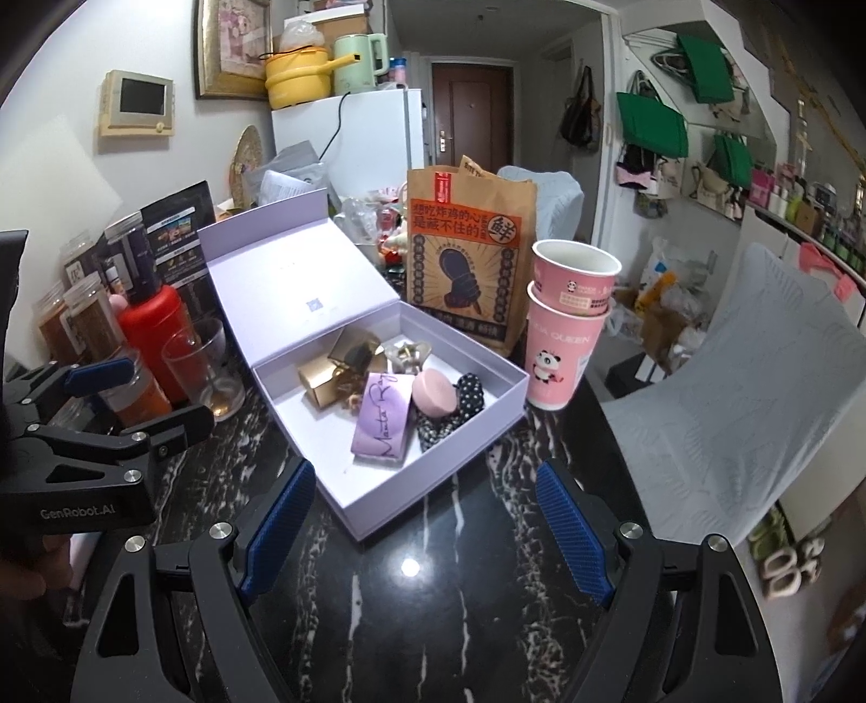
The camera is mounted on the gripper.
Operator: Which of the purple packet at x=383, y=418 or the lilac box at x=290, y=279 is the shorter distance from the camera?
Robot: The purple packet
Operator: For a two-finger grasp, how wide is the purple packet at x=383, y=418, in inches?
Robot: 2.0 in
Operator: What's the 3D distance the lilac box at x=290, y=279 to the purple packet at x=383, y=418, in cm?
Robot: 25.1 cm
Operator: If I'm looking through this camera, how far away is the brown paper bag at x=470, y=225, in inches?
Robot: 14.0 in
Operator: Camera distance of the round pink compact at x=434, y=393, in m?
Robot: 0.318 m
